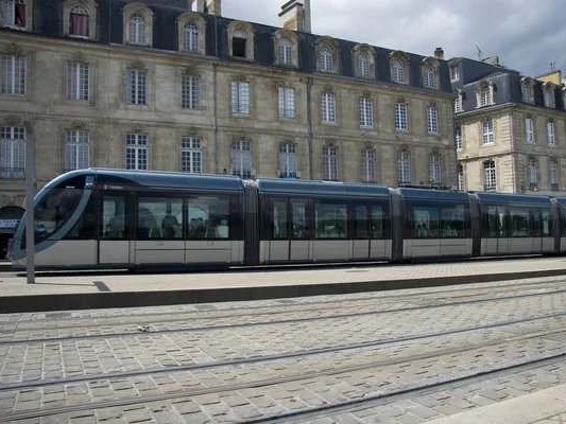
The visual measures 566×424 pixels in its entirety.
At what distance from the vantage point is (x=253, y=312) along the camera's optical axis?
28.0ft

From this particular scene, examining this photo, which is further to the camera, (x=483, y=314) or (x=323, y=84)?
(x=323, y=84)

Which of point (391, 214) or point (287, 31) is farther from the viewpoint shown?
point (287, 31)

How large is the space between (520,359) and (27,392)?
453 centimetres

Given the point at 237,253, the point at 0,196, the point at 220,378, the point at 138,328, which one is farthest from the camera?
the point at 0,196

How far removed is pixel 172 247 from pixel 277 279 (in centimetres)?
387

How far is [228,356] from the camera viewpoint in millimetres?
5520

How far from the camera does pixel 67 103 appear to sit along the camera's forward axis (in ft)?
81.2

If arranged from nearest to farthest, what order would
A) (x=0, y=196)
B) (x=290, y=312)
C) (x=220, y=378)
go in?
(x=220, y=378), (x=290, y=312), (x=0, y=196)

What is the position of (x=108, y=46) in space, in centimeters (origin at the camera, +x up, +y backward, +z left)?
(782, -2534, 819)

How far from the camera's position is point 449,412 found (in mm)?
3867

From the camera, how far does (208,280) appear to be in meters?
11.8

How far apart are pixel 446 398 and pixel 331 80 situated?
90.8 ft

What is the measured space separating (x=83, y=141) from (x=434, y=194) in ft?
52.9

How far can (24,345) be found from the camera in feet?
19.8

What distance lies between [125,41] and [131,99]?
2754 mm

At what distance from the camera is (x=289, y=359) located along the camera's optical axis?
17.7 feet

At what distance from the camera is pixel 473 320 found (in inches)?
298

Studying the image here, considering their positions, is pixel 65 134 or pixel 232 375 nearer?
pixel 232 375

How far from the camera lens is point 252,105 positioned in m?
28.3

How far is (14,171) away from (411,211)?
17370 mm

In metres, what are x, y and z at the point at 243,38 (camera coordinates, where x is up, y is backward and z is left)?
(9.34, -28.78, 2.11)

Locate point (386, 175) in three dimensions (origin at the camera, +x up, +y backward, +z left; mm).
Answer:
(2177, -31591, -6125)
